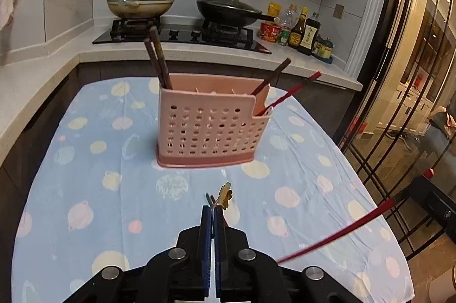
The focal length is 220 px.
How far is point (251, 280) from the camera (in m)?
0.069
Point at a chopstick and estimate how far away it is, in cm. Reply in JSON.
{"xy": [154, 34], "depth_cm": 21.2}
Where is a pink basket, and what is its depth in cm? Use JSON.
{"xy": [209, 126], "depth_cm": 32.6}
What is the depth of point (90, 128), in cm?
39.9
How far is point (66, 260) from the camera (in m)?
0.209
